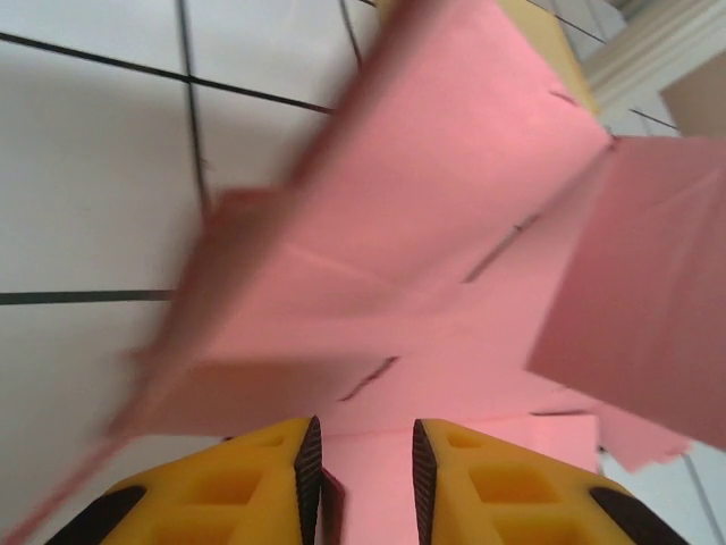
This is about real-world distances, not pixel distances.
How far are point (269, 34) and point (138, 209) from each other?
128 mm

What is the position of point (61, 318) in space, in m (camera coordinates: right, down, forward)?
(-0.094, 0.014, 0.140)

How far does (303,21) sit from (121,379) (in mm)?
214

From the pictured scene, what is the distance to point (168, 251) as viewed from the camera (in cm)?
16.5

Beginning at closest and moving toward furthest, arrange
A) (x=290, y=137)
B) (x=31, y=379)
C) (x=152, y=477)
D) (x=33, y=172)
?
(x=152, y=477)
(x=31, y=379)
(x=33, y=172)
(x=290, y=137)

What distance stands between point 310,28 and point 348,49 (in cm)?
2.5

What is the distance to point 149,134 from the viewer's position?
0.584 ft

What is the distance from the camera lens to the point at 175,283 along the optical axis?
162 mm

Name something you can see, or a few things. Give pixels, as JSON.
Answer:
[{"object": "pink paper", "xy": [454, 227]}]

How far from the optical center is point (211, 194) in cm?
18.3

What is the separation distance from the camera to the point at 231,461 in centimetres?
7.1

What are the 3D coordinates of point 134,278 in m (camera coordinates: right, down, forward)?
(-0.079, 0.001, 0.155)

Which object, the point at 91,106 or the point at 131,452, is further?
the point at 91,106

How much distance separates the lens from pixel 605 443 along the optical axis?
0.822 ft

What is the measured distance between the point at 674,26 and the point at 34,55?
1.311 feet

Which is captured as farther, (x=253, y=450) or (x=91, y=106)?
(x=91, y=106)

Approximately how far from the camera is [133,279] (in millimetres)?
155

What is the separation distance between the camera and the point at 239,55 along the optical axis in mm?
219
